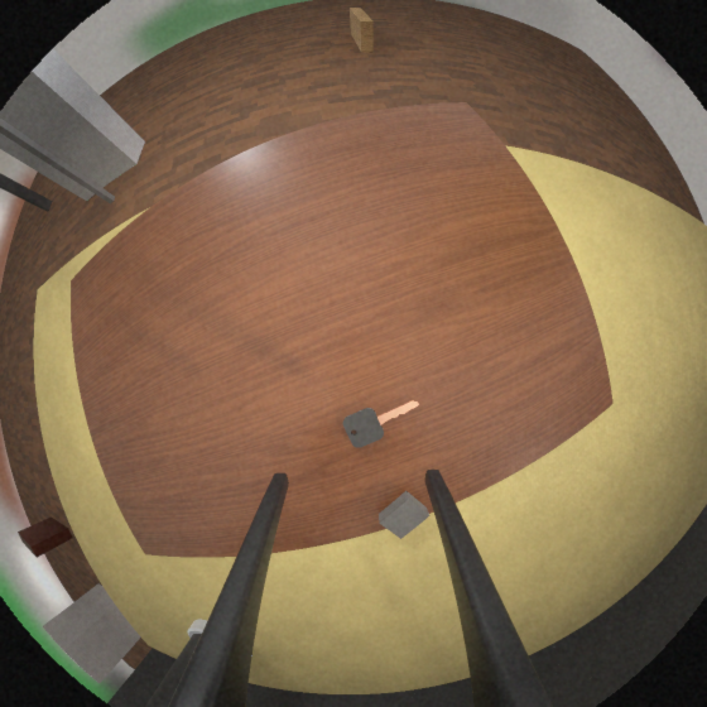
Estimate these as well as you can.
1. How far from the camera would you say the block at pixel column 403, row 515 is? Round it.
about 16 centimetres
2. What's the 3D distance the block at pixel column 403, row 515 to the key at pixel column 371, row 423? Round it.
about 7 centimetres
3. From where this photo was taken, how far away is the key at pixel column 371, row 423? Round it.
about 17 centimetres
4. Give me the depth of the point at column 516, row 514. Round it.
about 17 centimetres
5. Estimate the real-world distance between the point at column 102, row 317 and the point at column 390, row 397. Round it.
about 30 centimetres
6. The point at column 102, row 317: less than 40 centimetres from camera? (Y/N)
Y
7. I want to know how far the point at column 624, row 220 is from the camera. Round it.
about 17 centimetres
